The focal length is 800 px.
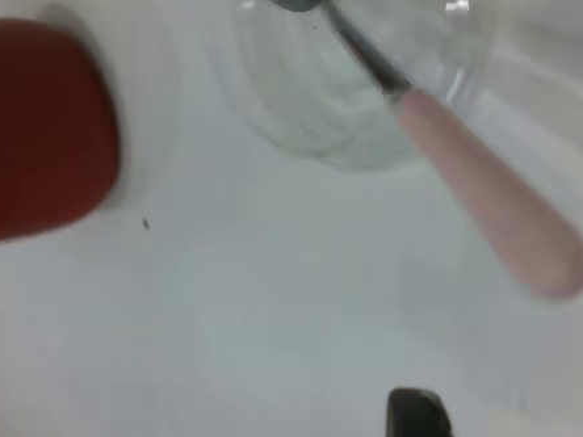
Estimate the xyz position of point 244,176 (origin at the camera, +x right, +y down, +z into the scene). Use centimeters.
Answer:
(-1.6, -1.5, 27.8)

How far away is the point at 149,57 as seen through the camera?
299 millimetres

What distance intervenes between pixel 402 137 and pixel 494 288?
4.8 cm

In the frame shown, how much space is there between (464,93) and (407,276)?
6.0 cm

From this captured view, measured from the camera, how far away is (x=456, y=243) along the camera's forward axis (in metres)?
0.219

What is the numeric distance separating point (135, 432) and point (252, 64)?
23.2cm

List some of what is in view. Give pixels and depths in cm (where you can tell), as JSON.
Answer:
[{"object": "spoon", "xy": [423, 117]}, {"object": "lid", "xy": [368, 26], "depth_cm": 21.7}]

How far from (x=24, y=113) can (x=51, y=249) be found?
14.1 cm

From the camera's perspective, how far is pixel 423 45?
205 millimetres

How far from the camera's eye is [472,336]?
22.5 cm

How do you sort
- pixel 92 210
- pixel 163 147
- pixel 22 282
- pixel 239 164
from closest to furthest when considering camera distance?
1. pixel 239 164
2. pixel 163 147
3. pixel 92 210
4. pixel 22 282

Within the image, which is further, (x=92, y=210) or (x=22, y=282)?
(x=22, y=282)

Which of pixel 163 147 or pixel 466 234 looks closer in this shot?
pixel 466 234

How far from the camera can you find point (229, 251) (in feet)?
0.984

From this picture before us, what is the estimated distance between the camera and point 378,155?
0.751 ft

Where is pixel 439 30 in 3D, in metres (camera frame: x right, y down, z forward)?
(0.036, -0.046, 0.200)

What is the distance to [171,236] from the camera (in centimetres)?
32.8

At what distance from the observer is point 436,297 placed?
0.756ft
